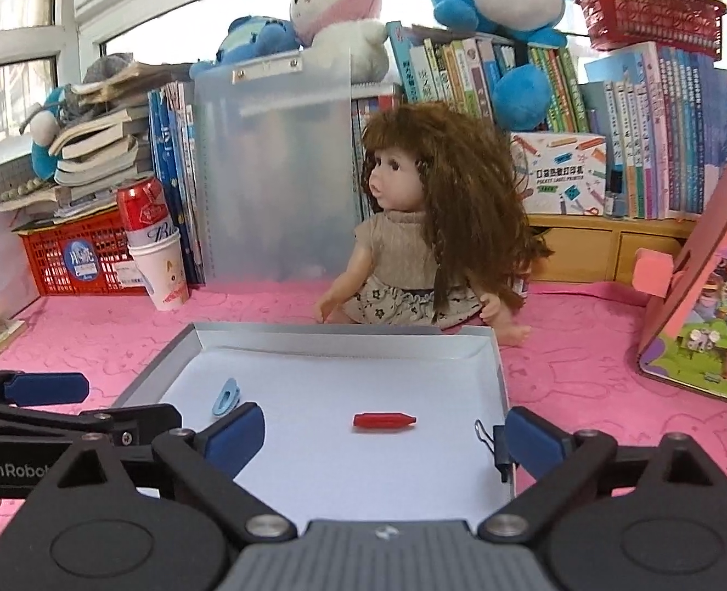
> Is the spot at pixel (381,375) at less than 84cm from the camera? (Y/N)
Y
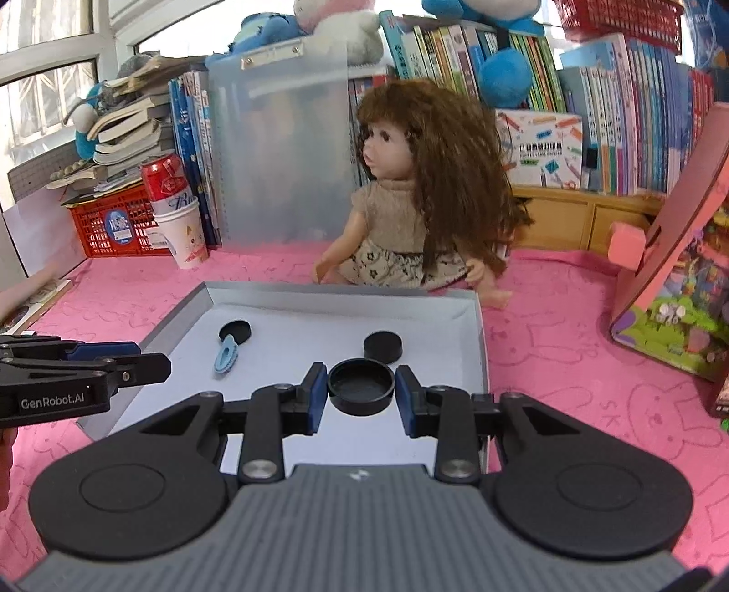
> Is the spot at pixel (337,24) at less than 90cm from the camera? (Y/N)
Y
